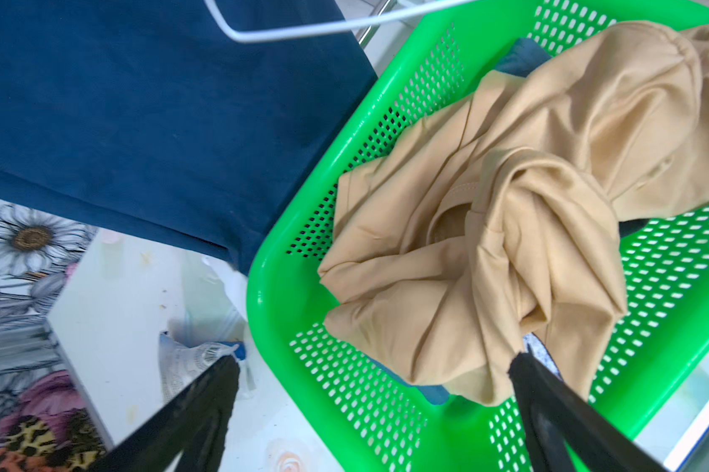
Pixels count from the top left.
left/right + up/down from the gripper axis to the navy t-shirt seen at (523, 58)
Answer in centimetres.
In the tool frame, pointing the fingers straight at the navy t-shirt seen at (523, 58) calls for a shift of 13.2 centimetres right and 8.9 centimetres up.
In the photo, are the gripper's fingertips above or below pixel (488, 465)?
In the photo, the gripper's fingertips are above pixel (488, 465).
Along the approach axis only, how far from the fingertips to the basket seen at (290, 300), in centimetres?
About 13.8 centimetres, forward only.
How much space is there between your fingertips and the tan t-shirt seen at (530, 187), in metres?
About 0.110 metres.
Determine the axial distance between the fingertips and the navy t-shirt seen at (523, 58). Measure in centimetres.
About 22.7 centimetres along the axis.
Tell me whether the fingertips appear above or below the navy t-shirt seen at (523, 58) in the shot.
In the shot, the fingertips are below the navy t-shirt seen at (523, 58).
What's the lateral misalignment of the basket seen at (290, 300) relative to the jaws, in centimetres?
Should be 8.2 centimetres left.
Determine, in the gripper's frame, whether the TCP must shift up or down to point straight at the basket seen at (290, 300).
To aim directly at the basket seen at (290, 300), the end effector must shift, in its own frame, down.
